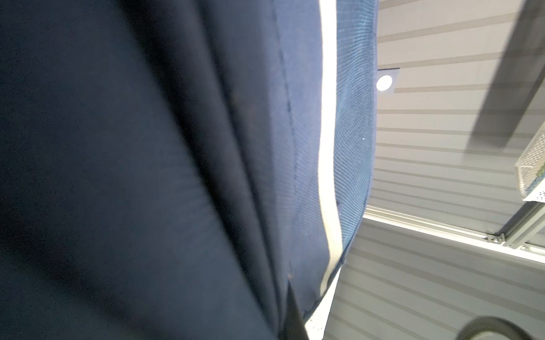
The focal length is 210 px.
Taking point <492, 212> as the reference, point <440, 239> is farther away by 132 millimeters.
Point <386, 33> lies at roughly 413 millimeters from the camera.
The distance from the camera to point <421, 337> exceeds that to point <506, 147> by 158 millimeters.
